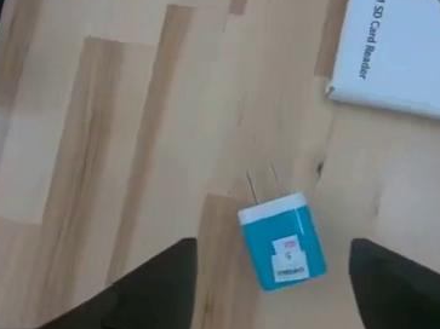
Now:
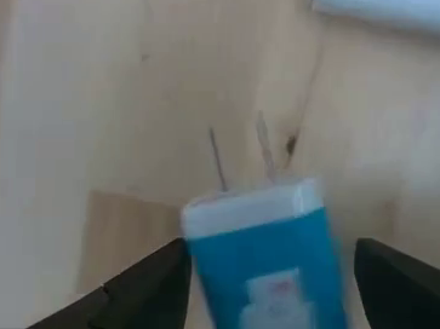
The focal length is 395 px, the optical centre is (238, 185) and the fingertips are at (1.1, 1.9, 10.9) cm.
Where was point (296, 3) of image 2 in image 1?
[320, 95]
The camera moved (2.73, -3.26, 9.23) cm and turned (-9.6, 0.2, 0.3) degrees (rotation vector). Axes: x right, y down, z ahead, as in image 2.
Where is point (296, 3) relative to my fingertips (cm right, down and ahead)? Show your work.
In image 1: (320, 95)
Lens distortion: small
Without the rotation = (320, 95) rotated by (9.6, -0.2, -0.3) degrees = (322, 22)
Disparity in x = 322 − 296 = 26 px
Pixels from centre = 322 − 238 = 84 px
Depth = (focal length × move right − pixels from centre × move ahead) ÷ disparity = (395 × 2.73 − 84 × 9.23) ÷ 26 = (1078.35 − 775.32) ÷ 26 = 303.03 ÷ 26 = 11.7 cm
Right of the camera = (x − centre x) × depth ÷ focal length = (296 − 238) × 11.7 ÷ 395 = 1.7 cm
Down from the camera = (y − centre y) × depth ÷ focal length = (3 − 185) × 11.7 ÷ 395 = -5.4 cm
Offset = (right, down, depth) − fingertips = (1.7, -5.4, 11.7) − (1.1, 1.9, 10.9) = (0.6, -7.3, 0.8) cm
Between the fingers? no
